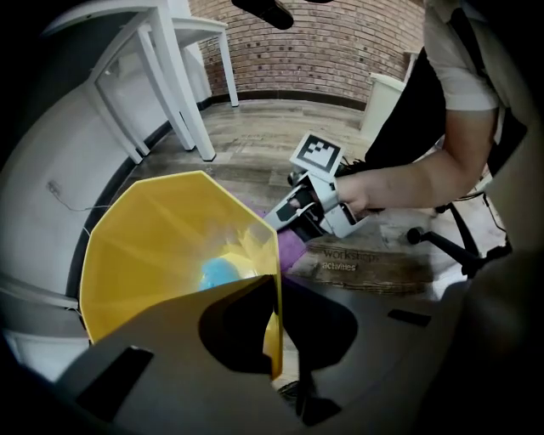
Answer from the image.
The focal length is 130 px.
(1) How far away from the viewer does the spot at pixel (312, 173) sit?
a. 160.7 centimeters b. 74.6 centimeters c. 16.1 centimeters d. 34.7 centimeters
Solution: c
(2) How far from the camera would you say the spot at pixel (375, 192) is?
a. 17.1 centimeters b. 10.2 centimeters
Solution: a
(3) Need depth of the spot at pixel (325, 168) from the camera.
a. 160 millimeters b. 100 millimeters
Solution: a
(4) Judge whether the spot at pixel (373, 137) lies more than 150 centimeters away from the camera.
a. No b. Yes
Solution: a
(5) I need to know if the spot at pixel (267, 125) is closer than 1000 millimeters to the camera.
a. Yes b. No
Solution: a
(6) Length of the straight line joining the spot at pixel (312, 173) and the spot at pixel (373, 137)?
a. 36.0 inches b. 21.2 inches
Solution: a
